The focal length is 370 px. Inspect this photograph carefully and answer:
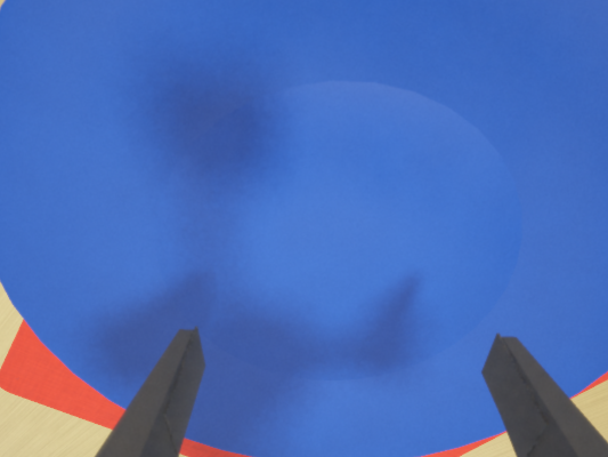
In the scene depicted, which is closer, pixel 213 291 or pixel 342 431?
pixel 213 291

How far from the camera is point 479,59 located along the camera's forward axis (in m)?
0.104

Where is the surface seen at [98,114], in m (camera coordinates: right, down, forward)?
(-0.061, -0.034, 0.112)

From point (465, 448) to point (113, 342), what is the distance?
0.214 metres

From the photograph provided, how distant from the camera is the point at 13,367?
0.196 m

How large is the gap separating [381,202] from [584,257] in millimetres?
79

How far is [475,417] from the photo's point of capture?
0.604 feet

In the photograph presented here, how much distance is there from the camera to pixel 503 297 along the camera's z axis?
157 mm

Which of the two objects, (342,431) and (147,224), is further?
(342,431)

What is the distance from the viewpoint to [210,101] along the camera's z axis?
0.377 ft

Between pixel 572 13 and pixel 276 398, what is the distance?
0.191 m

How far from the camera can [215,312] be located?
16.6cm

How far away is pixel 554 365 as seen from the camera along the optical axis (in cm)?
16.3

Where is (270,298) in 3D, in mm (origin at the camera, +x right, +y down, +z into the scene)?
(-14, 30, 160)

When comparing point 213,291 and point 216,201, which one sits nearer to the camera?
point 216,201

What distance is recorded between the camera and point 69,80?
104 millimetres

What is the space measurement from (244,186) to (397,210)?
5.6cm
